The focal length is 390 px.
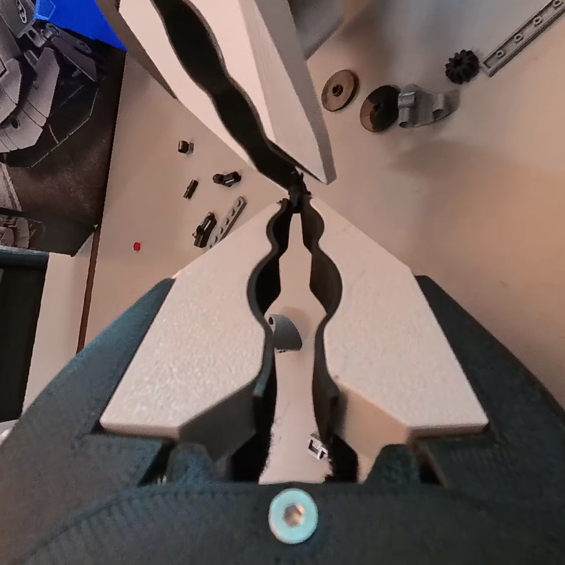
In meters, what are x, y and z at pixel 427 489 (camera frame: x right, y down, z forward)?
(0.019, 0.027, 0.054)

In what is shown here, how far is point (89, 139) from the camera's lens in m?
0.443

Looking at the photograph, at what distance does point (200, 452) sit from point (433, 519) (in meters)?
0.033

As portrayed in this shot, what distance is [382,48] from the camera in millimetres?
196

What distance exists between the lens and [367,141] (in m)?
0.197

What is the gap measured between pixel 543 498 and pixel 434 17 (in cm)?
20.3

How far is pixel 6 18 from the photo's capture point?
38.2 cm

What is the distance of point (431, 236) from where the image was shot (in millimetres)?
169

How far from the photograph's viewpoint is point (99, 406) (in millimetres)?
70

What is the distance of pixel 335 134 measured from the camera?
214 mm

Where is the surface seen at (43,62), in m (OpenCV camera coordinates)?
(-0.254, -0.238, 0.407)

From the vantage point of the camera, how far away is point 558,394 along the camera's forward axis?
13.3cm

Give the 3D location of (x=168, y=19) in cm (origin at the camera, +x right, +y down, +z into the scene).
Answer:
(-4.1, -9.6, 13.4)

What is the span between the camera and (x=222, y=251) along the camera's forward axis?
0.342ft

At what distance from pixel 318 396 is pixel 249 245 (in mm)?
46
